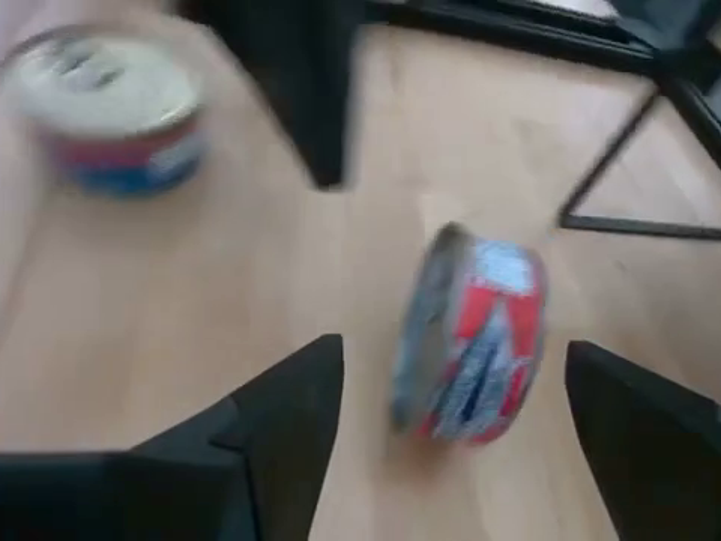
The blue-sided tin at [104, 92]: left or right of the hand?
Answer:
Left, as far as I can tell.
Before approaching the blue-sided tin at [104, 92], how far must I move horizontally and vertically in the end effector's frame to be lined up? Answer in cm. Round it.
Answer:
You'd move 15 cm to the left and 6 cm up.
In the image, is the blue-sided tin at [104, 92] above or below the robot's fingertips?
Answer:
The blue-sided tin at [104, 92] appears above the robot's fingertips in the image.
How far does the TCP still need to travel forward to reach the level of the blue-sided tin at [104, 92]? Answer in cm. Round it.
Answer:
About 14 cm along the axis.
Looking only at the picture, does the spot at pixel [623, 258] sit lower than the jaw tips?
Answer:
No.
